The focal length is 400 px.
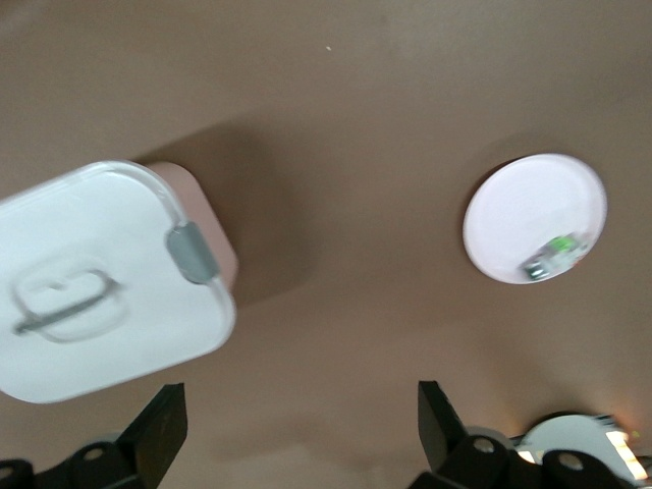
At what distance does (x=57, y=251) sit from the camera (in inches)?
16.37

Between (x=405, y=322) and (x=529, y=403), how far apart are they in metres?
0.277

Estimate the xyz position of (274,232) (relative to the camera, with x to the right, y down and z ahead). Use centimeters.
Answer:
(-7.6, -1.9, 56.5)

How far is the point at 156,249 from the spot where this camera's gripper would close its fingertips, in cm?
30.2

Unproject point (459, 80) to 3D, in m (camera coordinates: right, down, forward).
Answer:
(0.162, -0.203, 0.482)

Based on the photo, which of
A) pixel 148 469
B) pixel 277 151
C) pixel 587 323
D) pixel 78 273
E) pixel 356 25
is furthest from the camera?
pixel 587 323

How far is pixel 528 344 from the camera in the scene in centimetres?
62.7

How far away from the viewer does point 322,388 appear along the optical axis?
0.672 m

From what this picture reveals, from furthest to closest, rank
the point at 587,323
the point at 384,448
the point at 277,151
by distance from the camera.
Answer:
the point at 384,448
the point at 587,323
the point at 277,151

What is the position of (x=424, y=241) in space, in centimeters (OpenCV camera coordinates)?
(13.8, -0.6, 56.4)

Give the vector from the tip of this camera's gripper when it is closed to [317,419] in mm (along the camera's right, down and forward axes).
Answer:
(-8, 248, 535)

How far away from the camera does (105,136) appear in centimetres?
51.8

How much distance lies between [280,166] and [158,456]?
43.9cm

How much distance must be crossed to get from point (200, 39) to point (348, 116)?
20.2cm

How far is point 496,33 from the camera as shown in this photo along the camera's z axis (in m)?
0.461

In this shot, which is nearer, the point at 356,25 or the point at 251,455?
the point at 356,25

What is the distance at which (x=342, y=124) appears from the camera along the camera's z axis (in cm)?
50.6

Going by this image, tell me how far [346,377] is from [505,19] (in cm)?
55.5

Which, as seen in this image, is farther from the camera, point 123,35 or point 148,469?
point 123,35

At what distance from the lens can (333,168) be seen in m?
0.528

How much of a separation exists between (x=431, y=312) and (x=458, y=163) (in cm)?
22.9

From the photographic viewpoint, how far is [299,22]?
0.461 meters

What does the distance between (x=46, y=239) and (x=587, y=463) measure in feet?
1.583

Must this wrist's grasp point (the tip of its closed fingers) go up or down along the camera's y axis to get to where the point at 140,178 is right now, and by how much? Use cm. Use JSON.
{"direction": "up", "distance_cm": 12.5}

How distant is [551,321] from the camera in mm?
609

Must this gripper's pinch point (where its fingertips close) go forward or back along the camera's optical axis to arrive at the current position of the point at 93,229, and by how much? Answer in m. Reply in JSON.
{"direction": "forward", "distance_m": 0.240}

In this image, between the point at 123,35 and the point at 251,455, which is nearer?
the point at 123,35
